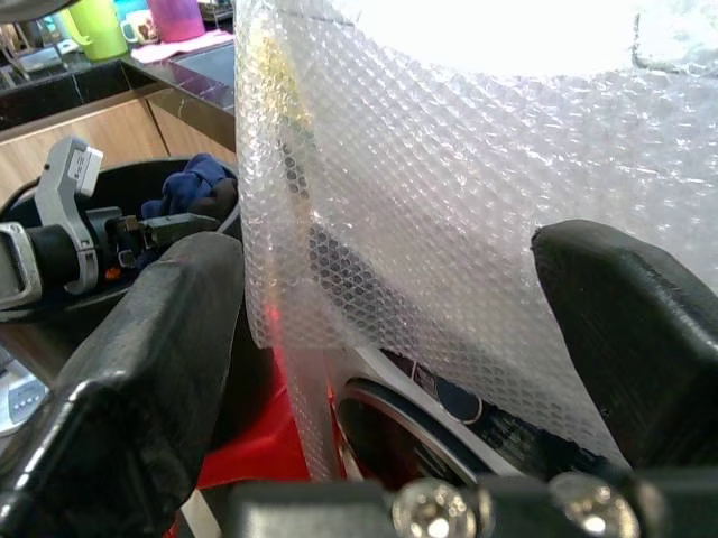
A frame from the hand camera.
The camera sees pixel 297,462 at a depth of 56.2 cm.
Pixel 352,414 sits 51.7 cm from the camera.
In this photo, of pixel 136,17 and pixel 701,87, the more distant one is pixel 136,17.
